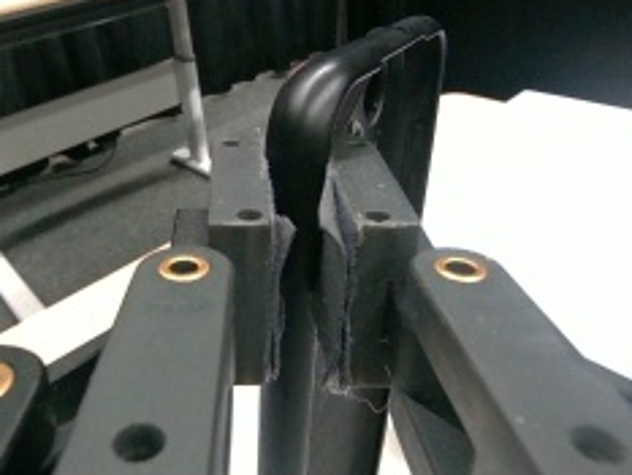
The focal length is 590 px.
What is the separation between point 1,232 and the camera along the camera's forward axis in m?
1.719

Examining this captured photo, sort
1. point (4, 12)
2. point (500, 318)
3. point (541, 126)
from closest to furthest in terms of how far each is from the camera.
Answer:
1. point (500, 318)
2. point (541, 126)
3. point (4, 12)

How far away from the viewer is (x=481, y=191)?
529mm

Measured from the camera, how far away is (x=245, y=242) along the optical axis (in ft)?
0.267

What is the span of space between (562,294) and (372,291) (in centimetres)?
36.0

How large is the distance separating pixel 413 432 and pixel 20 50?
1.976 meters

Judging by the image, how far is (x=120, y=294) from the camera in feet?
1.476

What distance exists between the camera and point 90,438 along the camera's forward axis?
0.051 metres

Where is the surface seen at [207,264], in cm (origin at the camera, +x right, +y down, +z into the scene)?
(-1.4, 0.3, 7.5)

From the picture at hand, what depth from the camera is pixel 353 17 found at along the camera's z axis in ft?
4.933

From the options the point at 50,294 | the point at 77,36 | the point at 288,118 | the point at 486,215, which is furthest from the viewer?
the point at 77,36

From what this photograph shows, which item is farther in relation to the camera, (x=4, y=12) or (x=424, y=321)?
(x=4, y=12)

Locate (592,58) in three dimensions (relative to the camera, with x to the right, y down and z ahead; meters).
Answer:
(0.582, -0.382, 1.297)

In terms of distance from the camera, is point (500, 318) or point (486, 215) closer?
point (500, 318)

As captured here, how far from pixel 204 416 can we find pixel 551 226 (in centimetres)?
46.9

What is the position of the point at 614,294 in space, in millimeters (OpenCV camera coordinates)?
(193, 36, 410)

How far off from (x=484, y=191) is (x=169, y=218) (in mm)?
1362

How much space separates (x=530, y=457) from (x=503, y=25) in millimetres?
1531

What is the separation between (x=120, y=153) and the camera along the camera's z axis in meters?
2.145

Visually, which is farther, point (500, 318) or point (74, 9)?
point (74, 9)

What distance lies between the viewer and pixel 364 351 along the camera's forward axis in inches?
3.54

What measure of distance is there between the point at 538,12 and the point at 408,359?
145.5cm

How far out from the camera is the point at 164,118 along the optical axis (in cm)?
238.7
